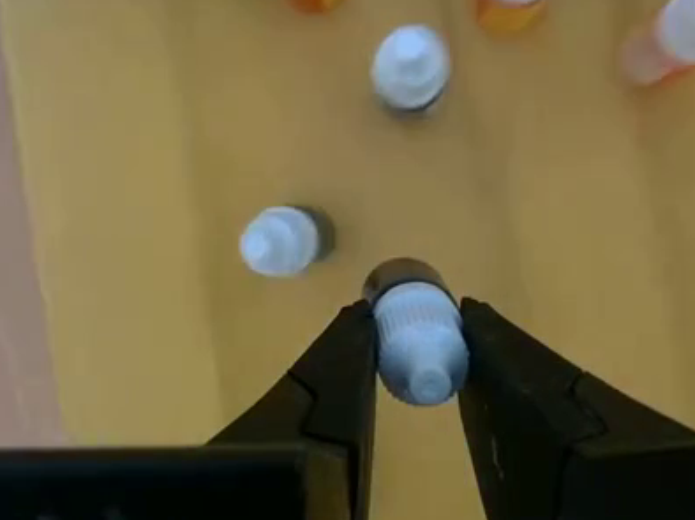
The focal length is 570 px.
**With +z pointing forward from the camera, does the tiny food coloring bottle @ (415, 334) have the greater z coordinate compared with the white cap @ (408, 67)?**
No

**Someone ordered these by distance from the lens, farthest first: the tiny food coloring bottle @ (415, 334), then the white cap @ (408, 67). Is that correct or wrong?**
Wrong

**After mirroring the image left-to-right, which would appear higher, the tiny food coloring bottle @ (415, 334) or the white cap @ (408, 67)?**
The white cap

